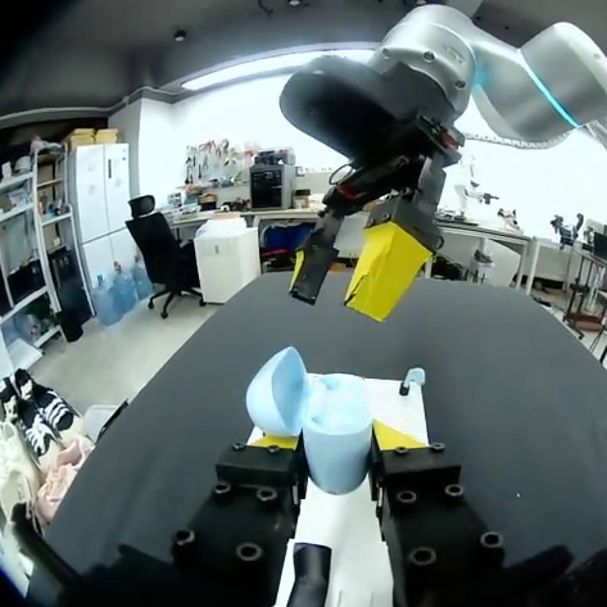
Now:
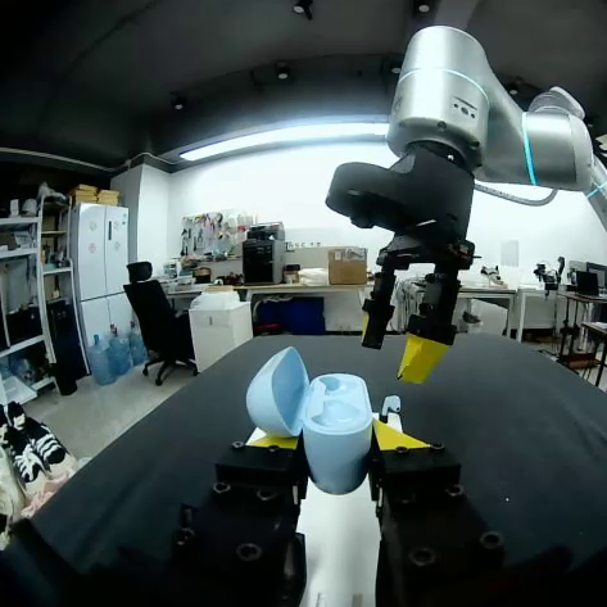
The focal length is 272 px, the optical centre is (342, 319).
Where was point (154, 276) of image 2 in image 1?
[157, 208]
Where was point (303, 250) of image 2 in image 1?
[314, 175]
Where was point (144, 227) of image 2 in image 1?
[146, 160]
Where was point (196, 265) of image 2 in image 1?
[202, 192]
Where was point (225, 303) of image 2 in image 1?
[231, 230]
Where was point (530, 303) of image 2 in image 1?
[544, 253]
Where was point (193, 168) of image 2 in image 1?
[196, 97]
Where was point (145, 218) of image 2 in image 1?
[147, 151]
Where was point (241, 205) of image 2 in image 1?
[248, 132]
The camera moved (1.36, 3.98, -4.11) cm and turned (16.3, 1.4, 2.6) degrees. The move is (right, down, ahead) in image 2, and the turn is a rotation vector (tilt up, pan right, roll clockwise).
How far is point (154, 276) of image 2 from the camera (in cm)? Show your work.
In image 1: (157, 208)
Lens distortion: too large to triangulate
Depth by eye: about 297.1 cm
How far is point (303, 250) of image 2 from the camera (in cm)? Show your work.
In image 1: (314, 175)
Lens distortion: too large to triangulate
Depth by eye: about 295.8 cm
